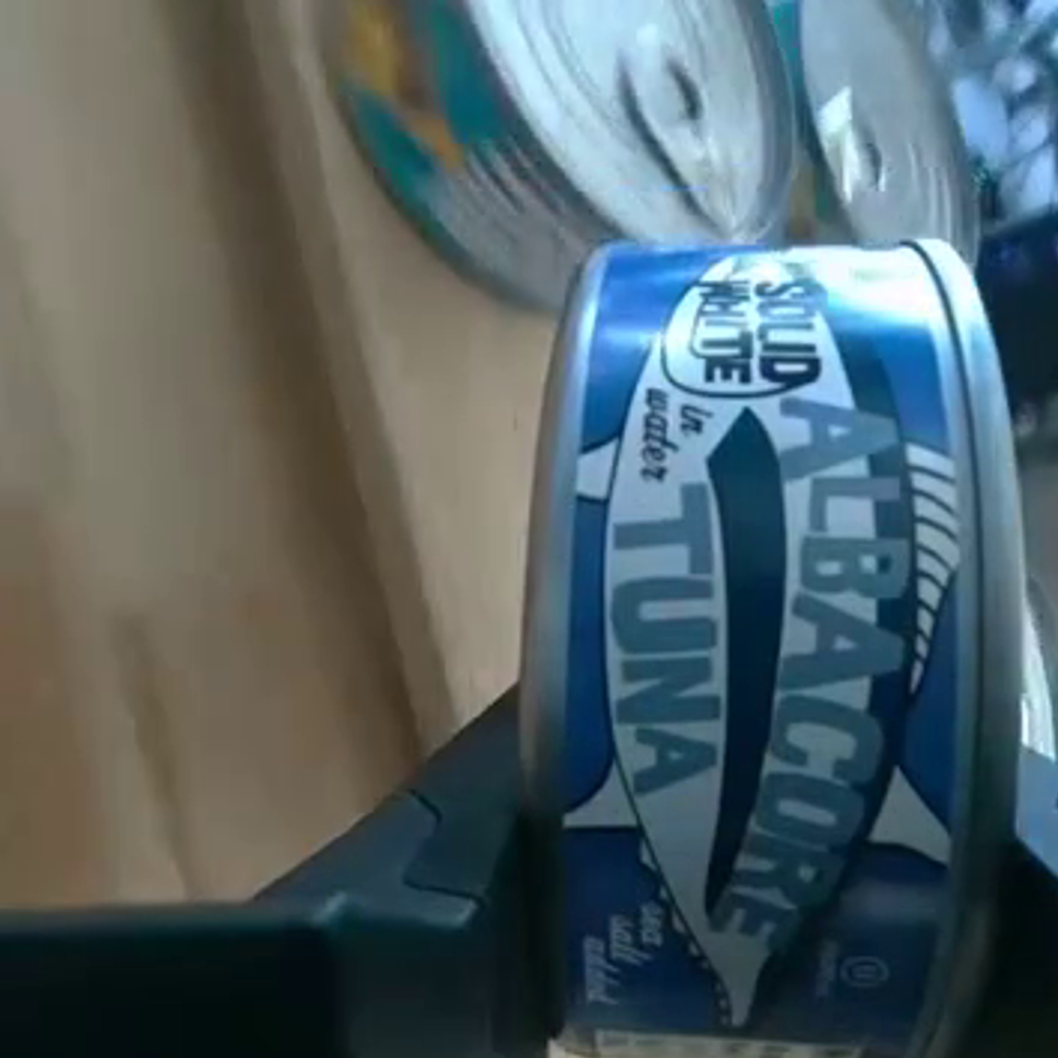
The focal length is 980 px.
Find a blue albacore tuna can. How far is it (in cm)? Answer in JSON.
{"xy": [775, 578], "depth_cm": 6.9}
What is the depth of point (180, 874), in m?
0.163
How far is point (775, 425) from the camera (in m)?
0.072
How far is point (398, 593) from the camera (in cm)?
15.9
